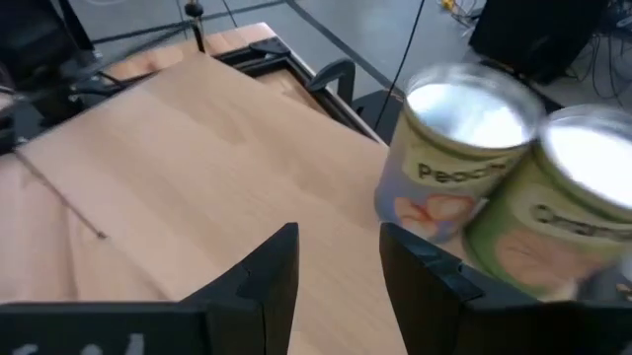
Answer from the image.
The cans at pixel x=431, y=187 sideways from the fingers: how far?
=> Roughly 5.2 centimeters to the right for the cans at pixel x=431, y=187.
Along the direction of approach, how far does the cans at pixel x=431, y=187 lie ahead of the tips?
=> The cans at pixel x=431, y=187 is 6.3 centimeters ahead.
